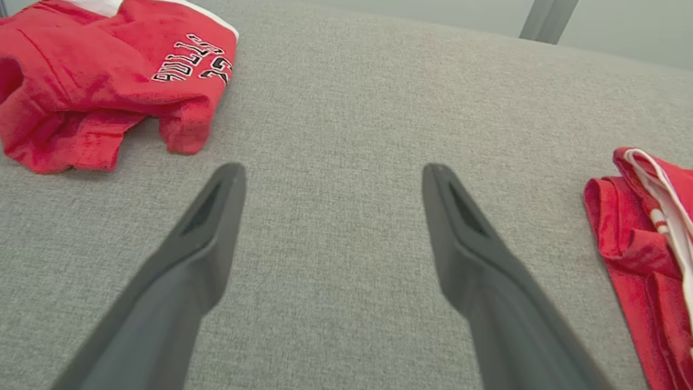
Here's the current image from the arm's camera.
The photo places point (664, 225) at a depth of 9.5 in.
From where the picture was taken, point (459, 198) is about 3.8 in away.
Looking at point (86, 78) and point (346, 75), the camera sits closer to point (86, 78).
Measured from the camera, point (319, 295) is 8.4 in away.
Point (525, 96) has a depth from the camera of 14.3 in.
